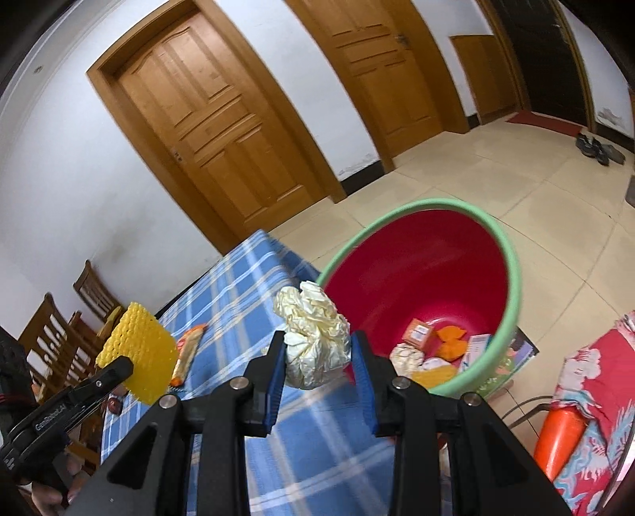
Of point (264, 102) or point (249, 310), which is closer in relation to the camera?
point (249, 310)

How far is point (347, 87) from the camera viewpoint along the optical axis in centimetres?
123.8

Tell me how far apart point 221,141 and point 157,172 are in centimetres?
50.1

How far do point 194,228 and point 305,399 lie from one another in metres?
1.648

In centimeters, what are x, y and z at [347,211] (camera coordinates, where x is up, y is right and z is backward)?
(41.6, 19.1, -153.1)

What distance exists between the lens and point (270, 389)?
78 mm

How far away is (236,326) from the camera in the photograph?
28.8 cm

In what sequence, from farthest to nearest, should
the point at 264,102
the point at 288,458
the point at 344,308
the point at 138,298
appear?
1. the point at 138,298
2. the point at 264,102
3. the point at 344,308
4. the point at 288,458

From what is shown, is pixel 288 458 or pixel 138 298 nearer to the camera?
pixel 288 458

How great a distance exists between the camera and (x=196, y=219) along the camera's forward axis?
149.6cm

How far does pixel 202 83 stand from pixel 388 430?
6.363 ft

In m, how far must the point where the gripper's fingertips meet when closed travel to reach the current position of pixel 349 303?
0.228

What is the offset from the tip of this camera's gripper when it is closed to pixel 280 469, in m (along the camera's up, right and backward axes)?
(-0.109, -0.030, -0.010)

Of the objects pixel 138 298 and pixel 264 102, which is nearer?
pixel 264 102

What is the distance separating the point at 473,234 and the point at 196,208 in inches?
65.67

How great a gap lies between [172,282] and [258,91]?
1.567 meters

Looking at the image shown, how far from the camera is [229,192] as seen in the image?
1.674 m

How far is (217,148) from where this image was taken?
57.76 inches

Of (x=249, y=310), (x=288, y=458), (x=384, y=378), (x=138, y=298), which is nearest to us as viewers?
(x=384, y=378)

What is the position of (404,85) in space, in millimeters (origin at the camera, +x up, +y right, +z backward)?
(1567, 708, -1460)

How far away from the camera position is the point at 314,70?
1128 millimetres

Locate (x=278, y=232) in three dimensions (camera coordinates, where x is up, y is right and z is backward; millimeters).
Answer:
(338, -311, -1847)

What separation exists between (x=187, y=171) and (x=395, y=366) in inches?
71.19

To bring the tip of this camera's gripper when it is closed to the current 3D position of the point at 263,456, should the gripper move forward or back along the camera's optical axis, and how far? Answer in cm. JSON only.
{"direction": "forward", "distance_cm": 2.3}

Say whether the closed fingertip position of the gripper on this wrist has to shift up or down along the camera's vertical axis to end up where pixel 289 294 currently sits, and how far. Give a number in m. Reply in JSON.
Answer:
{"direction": "up", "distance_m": 0.027}

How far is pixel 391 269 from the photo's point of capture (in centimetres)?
36.0

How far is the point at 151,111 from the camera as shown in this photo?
1.140 metres
